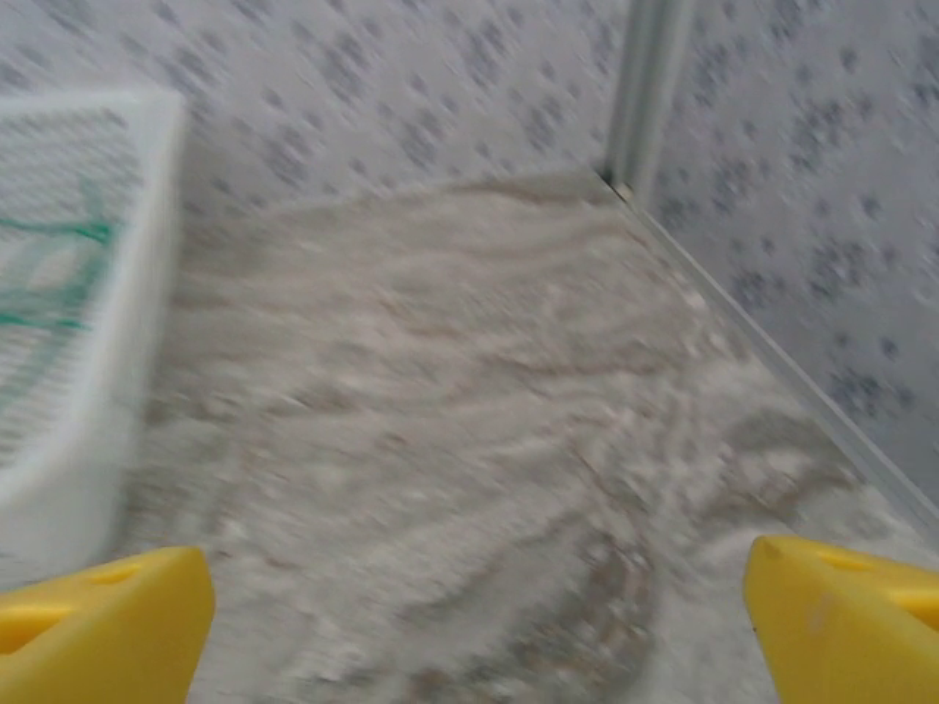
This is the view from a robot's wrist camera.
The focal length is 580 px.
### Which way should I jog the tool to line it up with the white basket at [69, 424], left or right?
left

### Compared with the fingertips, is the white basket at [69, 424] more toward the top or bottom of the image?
top

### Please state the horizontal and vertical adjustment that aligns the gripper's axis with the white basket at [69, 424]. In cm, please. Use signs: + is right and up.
-13.0, -2.7

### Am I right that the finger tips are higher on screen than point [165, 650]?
yes

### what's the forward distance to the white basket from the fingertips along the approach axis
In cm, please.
8.6

